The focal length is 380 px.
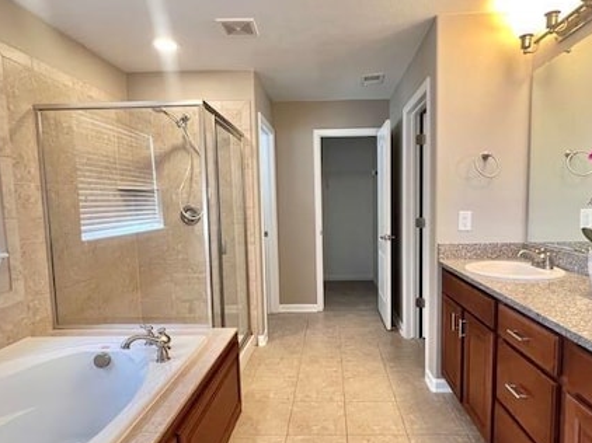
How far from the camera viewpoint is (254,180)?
128 inches

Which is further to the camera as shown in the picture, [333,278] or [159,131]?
[333,278]

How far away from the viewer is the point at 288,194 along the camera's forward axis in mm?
4112

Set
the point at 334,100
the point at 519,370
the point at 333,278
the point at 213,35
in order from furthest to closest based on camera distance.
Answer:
1. the point at 333,278
2. the point at 334,100
3. the point at 213,35
4. the point at 519,370

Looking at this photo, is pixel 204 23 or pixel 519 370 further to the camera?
pixel 204 23

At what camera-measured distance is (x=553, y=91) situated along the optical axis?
2.06 metres

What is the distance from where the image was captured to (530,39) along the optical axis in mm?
2077

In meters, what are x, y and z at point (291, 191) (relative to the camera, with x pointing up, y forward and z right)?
(0.31, 4.11, -0.04)

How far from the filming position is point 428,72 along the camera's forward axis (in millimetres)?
2437

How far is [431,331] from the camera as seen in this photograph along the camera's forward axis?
2412 mm

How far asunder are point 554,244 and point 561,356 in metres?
1.15

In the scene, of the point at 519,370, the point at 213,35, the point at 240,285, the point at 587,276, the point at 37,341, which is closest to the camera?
the point at 519,370

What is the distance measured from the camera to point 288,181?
4.11m

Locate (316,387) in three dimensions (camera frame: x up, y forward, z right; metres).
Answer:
(-1.11, 2.50, 0.14)

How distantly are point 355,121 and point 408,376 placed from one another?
2.62 meters

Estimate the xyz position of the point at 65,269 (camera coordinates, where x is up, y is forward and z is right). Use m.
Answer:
(-0.30, 2.41, -1.38)

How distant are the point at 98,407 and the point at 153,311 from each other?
3.40 ft

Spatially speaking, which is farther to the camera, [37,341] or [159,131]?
[159,131]

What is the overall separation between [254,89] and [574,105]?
7.43 ft

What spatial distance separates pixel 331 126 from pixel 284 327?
213 cm

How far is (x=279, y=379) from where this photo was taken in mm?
2648

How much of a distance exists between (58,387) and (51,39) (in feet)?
6.47

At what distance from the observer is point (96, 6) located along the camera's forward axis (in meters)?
2.22
